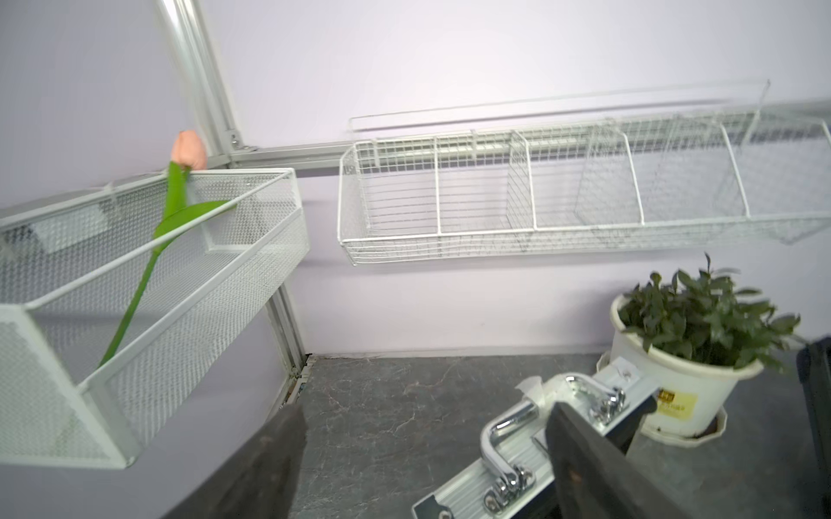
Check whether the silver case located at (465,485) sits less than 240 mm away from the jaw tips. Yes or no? yes
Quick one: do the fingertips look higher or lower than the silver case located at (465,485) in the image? higher
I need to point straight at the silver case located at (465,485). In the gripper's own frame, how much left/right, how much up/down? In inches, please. 1.1 right and 4.1 down
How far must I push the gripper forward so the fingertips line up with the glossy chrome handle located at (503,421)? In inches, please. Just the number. 2.4
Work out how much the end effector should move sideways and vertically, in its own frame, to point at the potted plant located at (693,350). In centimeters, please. 33.6 right and 17.0 down
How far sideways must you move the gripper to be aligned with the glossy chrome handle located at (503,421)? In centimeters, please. 5.4 right
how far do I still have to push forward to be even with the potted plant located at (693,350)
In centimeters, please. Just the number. 20.7
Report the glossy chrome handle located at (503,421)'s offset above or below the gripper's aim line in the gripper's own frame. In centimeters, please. 8.6 down
